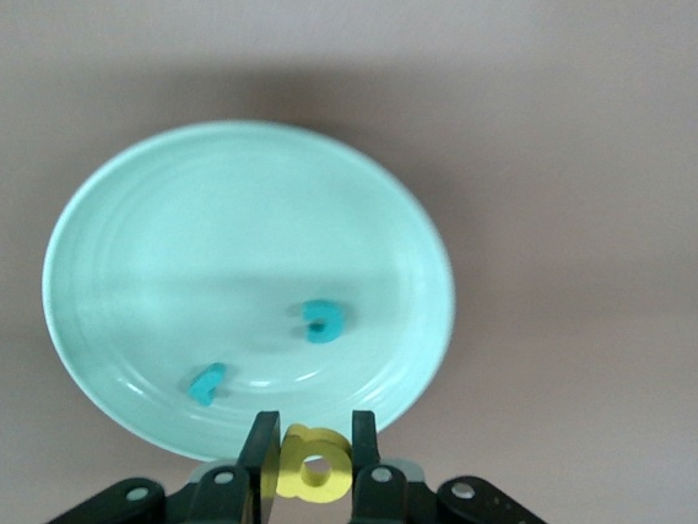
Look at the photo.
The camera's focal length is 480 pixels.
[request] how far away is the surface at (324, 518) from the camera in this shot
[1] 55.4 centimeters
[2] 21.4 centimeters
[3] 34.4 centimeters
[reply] [3] 34.4 centimeters
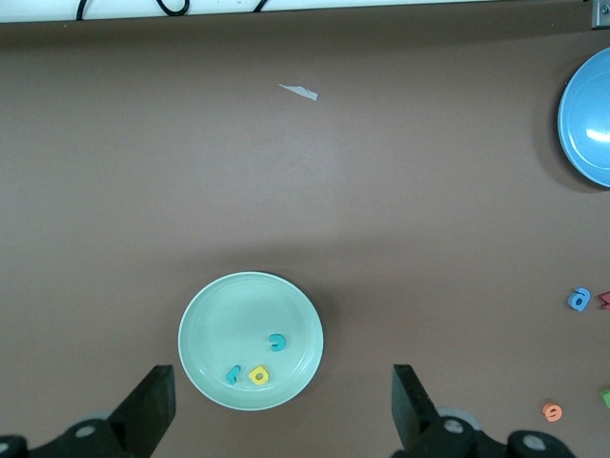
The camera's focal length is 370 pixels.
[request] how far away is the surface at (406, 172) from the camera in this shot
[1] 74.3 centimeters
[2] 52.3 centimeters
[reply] [2] 52.3 centimeters
